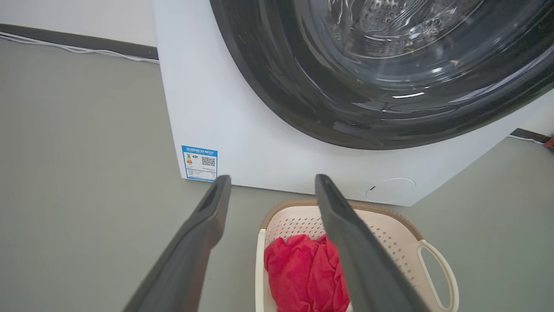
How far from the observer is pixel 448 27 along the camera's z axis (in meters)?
0.300

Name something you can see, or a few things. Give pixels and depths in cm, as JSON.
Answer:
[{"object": "basket", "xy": [389, 236], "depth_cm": 41.9}, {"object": "white front-loading washing machine", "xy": [233, 112], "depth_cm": 37.5}]

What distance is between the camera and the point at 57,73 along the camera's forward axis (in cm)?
73.2

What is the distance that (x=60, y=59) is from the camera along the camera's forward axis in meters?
0.793

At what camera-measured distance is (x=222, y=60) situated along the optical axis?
30.7 cm

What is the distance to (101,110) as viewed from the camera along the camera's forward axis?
2.176ft

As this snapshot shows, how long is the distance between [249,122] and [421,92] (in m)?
0.291

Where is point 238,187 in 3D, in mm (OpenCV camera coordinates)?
(-106, 60, 576)

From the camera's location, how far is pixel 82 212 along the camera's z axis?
1.471 ft

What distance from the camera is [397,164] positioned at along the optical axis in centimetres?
45.9

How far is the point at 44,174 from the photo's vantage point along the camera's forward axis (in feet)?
1.580

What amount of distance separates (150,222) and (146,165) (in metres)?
0.174

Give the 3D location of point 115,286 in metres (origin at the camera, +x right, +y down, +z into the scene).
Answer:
(-0.302, 0.224, 0.379)

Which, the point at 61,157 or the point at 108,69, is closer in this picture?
the point at 61,157

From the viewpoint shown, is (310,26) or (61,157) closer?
(310,26)

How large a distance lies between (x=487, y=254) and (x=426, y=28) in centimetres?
71.5

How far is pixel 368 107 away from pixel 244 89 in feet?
0.660

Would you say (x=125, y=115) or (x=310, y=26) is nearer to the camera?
(x=310, y=26)
